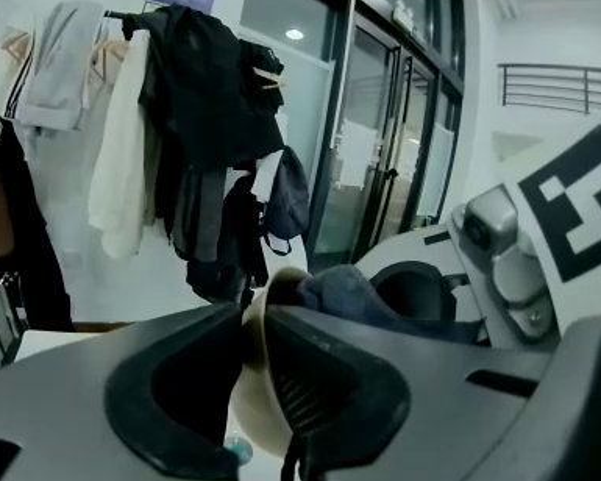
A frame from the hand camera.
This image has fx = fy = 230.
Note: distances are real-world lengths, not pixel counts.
Please estimate how far pixel (39, 116) lies from pixel (152, 285).
Answer: I get 921mm.
Please estimate how far pixel (348, 69) lies from pixel (114, 153).
Answer: I get 1782mm.
Please estimate how far pixel (447, 167) lies from pixel (116, 261).
Answer: I get 4037mm.
Of pixel (114, 153) and pixel (116, 261), which sits deeper in the scene?
Answer: It's pixel (116, 261).
Relative to the camera, is pixel (152, 285) farther off than pixel (447, 167)? (Y/N)
Answer: N
Estimate the distance from the camera to pixel (292, 44).
Answer: 1334mm, roughly.
If I'm looking through this camera, how far away is pixel (348, 69)?
Answer: The depth is 1543mm.
